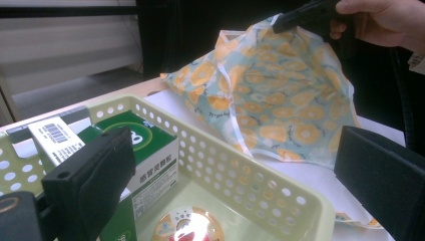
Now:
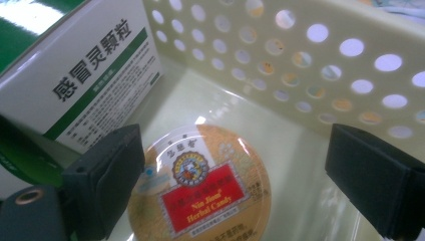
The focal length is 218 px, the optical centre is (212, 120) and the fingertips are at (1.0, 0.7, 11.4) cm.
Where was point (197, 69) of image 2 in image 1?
[196, 181]
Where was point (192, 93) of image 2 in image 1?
[191, 194]
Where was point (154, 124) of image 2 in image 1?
[170, 205]
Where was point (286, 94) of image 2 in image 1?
[240, 198]
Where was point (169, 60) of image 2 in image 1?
[182, 175]
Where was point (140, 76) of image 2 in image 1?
[168, 180]
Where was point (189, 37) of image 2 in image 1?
[195, 164]
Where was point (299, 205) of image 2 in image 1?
out of view
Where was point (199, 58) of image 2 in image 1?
[198, 175]
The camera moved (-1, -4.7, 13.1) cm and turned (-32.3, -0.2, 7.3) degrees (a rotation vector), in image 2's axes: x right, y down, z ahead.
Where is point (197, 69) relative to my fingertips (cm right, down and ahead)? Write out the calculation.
Match in image 1: (196, 181)
Lens distortion: small
With the camera's turn undone = (196, 181) rotated by (32.3, 0.2, -7.3) degrees = (197, 57)
Shift in y = 57 - 69 = -12 px
Pixels from centre = 57 - 120 = -63 px
Depth = (focal length * move down - pixels from centre * move ahead) / shift = (218 * (-4.7) - (-63) * 13.1) / (-12) = (-1024.6 - (-825.3)) / (-12) = -199.3 / (-12) = 16.6 cm
Right of the camera = (x - centre x) * depth / focal length = (197 - 212) * 16.6 / 218 = -1.1 cm
Down from the camera = (y - centre y) * depth / focal length = (69 - 120) * 16.6 / 218 = -3.9 cm
From the fingertips = (right, down, depth) - fingertips = (-1.1, -3.9, 16.6) - (1.0, 0.7, 11.4) = (-2.1, -4.6, 5.2) cm
Between the fingers? no
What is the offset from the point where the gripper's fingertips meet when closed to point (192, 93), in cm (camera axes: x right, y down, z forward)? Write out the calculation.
Match in image 1: (191, 194)
Lens distortion: small
With the camera's turn undone = (191, 194) rotated by (32.3, 0.2, -7.3) degrees = (194, 70)
Shift in y = 70 - 93 = -23 px
Pixels from centre = 70 - 120 = -50 px
Depth = (focal length * move down - pixels from centre * move ahead) / shift = (218 * (-4.7) - (-50) * 13.1) / (-23) = (-1024.6 - (-655)) / (-23) = -369.6 / (-23) = 16.1 cm
Right of the camera = (x - centre x) * depth / focal length = (192 - 212) * 16.1 / 218 = -1.5 cm
Down from the camera = (y - centre y) * depth / focal length = (93 - 120) * 16.1 / 218 = -2.0 cm
From the fingertips = (right, down, depth) - fingertips = (-1.5, -2.0, 16.1) - (1.0, 0.7, 11.4) = (-2.5, -2.7, 4.7) cm
Between the fingers? no
